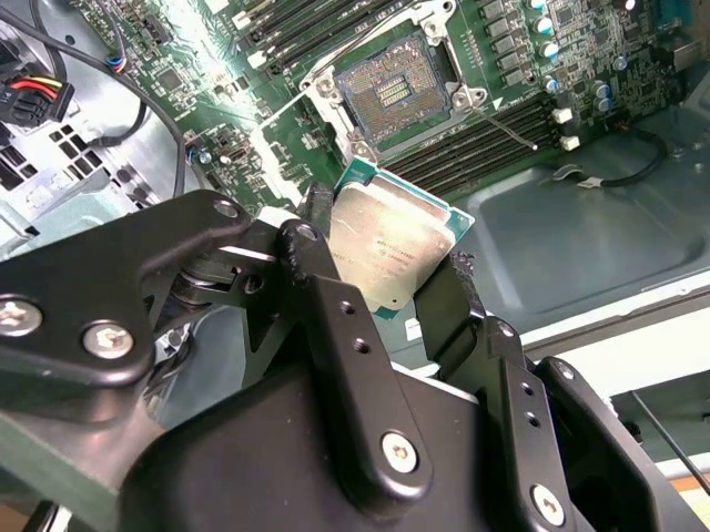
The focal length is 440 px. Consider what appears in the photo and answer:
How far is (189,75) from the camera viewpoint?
0.899ft

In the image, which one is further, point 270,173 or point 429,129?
point 270,173

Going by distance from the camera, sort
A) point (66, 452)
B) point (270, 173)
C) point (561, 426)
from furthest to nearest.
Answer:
point (270, 173)
point (561, 426)
point (66, 452)

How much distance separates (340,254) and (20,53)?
0.759 ft

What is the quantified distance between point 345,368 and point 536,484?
0.119 feet

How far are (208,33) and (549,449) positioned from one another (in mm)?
278

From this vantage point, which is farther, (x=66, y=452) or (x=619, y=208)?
(x=619, y=208)

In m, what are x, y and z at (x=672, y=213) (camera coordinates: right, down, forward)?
(0.161, -0.025, 0.219)

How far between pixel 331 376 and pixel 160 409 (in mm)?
288

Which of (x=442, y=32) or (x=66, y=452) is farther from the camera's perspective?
(x=442, y=32)

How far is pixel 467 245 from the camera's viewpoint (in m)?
0.280

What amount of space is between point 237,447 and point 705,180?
0.860ft

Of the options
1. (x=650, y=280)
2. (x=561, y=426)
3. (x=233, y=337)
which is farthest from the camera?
(x=233, y=337)

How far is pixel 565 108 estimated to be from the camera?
26.7cm

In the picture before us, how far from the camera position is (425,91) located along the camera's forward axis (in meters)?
0.274

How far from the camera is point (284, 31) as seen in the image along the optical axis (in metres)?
0.255

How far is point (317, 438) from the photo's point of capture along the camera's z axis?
0.068m

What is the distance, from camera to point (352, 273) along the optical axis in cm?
15.2

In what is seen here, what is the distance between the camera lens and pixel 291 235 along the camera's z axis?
4.33 inches

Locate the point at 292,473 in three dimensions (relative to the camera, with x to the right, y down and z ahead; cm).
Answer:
(-0.9, 3.0, 6.2)

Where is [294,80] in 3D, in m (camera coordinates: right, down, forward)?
(-0.037, -0.115, 0.274)

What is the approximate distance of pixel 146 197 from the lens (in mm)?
332

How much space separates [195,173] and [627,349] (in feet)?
0.926
